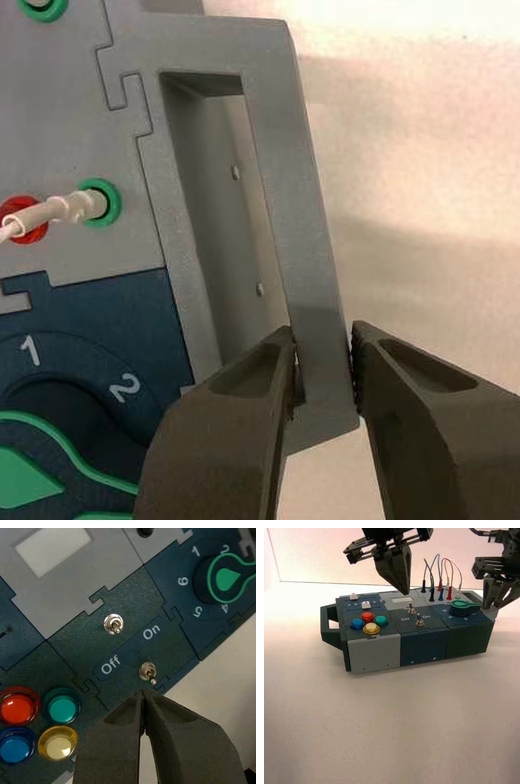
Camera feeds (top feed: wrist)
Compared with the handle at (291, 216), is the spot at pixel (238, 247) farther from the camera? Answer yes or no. Yes
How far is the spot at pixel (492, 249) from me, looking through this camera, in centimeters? 20.0 cm
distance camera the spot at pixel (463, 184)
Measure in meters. 0.197 m
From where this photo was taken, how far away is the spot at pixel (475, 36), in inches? 7.3 in
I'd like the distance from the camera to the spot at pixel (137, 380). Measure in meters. 0.137 m
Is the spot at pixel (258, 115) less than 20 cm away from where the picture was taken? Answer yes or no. Yes
